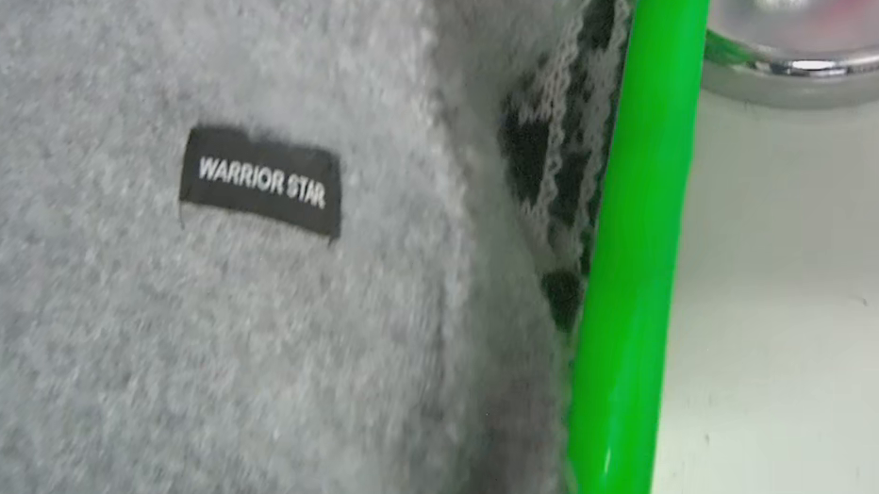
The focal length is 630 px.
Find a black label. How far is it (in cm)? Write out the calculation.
Position in the image: (276, 181)
Endpoints: (256, 214), (274, 141)
Size in pixels = √((274 - 256)² + (214 - 141)²) = 75 px
True size ≈ 1.6 cm
Distance from the camera = focal length × true size / size in pixels = 630 × 1.6 / 75 = 13.4 cm
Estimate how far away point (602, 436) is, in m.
0.13
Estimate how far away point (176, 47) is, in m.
0.15
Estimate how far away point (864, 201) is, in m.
0.21
